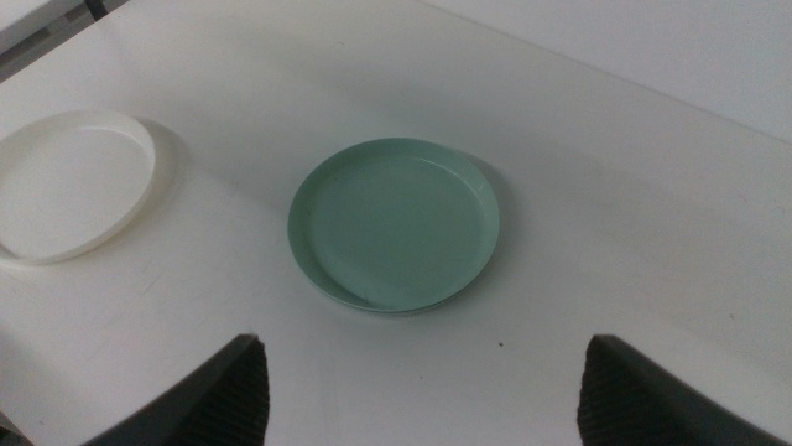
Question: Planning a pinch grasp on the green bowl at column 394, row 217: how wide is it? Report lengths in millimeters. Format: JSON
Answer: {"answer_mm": 185}

